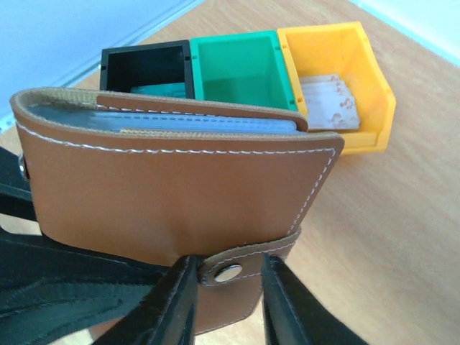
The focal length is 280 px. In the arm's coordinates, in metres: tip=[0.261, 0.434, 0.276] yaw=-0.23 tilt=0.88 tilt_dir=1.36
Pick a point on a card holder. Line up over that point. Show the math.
Card holder: at (179, 187)
Where the gripper would land: (229, 270)
Gap right in the picture ≈ -0.012 m
Gap up in the picture ≈ 0.016 m
Picture right, in the arm's axes = (cos(yaw), sin(yaw)) = (cos(-0.23), sin(-0.23)) = (0.974, -0.228)
Picture up, in the arm's axes = (-sin(yaw), cos(yaw)) = (0.228, 0.974)
Move = gap right × picture right + gap up × picture up = -0.012 × (0.974, -0.228) + 0.016 × (0.228, 0.974) = (-0.008, 0.018) m
Target = tip + move = (0.261, 0.434) + (-0.008, 0.018) = (0.253, 0.452) m
Distance to move = √((-0.008)² + 0.018²) = 0.01970 m
Already lined up (within 0.02 m)? 0.01970 < 0.02, so yes
